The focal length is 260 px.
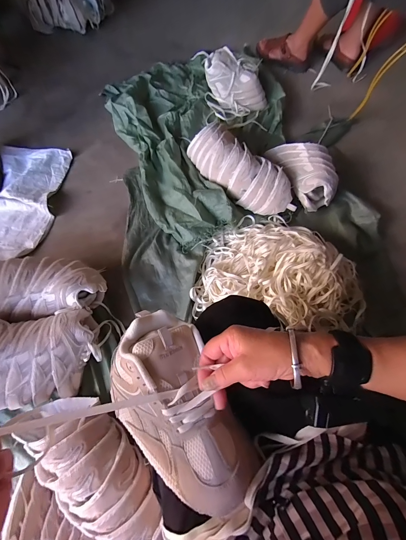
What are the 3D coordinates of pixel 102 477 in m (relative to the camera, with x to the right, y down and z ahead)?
(-0.198, 0.410, 0.515)

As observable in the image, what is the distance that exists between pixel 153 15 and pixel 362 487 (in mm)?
2220

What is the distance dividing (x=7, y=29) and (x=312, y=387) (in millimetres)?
2304

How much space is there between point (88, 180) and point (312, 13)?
1.146m

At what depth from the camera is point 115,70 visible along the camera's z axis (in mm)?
1638

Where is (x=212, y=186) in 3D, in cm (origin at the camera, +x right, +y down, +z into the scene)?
(3.3, -28.7, 89.5)

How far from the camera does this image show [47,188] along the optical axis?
1032 millimetres

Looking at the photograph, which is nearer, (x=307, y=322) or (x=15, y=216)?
(x=307, y=322)

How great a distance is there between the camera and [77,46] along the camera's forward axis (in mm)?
1530

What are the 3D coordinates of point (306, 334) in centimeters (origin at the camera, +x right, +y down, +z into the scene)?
(11.2, 7.0, 28.1)

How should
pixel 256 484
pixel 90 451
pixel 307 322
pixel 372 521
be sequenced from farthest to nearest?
pixel 307 322, pixel 90 451, pixel 256 484, pixel 372 521

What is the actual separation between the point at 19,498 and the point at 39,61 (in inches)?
78.62

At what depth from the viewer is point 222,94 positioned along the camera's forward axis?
1119mm

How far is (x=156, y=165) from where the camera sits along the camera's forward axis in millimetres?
1013

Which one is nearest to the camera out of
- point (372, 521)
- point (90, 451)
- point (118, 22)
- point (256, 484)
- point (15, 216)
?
point (372, 521)

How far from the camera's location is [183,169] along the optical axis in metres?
0.964

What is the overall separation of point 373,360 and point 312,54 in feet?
5.438

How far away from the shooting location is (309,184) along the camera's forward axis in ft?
2.745

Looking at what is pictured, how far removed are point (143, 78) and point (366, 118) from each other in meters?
1.109

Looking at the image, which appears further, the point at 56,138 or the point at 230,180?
the point at 56,138

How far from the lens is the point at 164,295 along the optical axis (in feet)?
2.760

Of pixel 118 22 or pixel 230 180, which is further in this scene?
pixel 118 22

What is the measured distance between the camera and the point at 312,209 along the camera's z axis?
2.980 ft
